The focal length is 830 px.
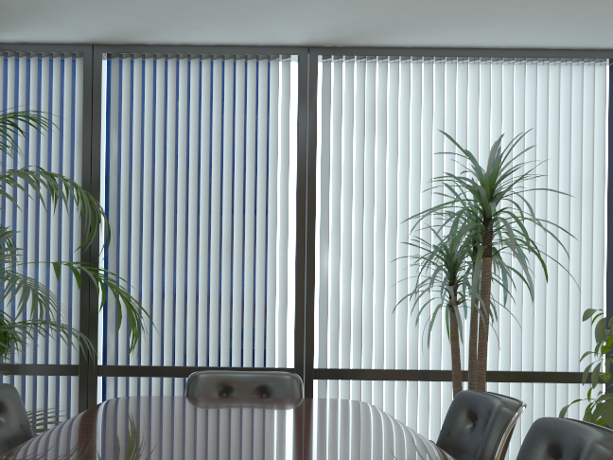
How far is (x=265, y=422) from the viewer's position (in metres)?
3.38

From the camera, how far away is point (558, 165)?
6.12m

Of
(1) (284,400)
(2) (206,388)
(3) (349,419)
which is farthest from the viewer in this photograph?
(2) (206,388)

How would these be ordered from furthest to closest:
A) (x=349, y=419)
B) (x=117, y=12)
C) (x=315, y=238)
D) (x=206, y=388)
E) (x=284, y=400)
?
1. (x=315, y=238)
2. (x=117, y=12)
3. (x=206, y=388)
4. (x=284, y=400)
5. (x=349, y=419)

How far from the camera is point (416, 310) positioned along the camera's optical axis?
598 cm

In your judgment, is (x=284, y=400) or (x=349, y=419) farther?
(x=284, y=400)

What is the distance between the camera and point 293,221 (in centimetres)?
603

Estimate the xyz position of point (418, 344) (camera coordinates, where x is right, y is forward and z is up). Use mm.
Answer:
(794, 5948, -812)

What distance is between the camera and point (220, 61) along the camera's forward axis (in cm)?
603

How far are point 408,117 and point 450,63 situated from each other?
0.50m

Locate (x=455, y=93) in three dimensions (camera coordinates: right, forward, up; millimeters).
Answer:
(1051, 6117, 963)

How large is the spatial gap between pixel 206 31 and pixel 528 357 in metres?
3.18

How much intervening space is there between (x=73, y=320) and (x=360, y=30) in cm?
281

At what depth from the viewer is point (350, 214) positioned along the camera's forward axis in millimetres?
6003

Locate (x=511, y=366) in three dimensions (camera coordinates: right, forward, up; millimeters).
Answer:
(1460, 6021, -981)

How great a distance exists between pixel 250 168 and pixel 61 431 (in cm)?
323

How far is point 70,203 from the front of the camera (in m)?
5.95

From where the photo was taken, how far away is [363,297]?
6.00 metres

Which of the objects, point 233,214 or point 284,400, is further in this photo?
point 233,214

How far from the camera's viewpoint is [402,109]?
6118mm

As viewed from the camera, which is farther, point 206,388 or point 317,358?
point 317,358

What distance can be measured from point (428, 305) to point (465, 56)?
176 cm

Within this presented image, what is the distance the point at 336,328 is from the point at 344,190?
99 cm
